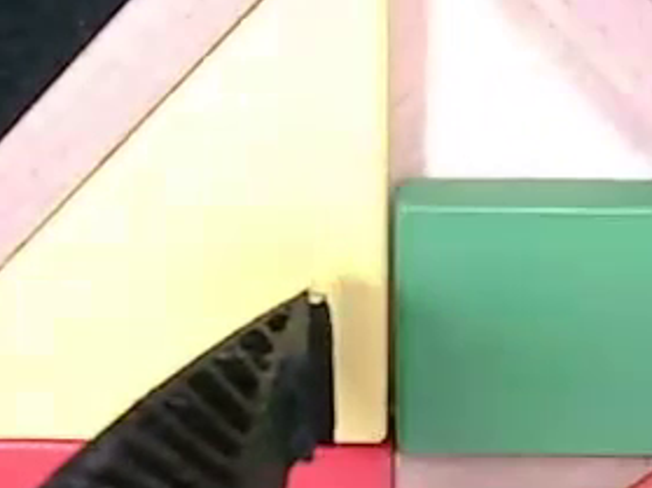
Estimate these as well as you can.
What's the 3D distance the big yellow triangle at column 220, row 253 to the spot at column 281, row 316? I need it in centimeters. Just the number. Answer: 1.4
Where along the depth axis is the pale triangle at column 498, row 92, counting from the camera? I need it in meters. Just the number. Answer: 0.126
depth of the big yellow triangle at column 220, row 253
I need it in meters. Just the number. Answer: 0.135
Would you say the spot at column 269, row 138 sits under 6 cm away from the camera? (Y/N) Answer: N
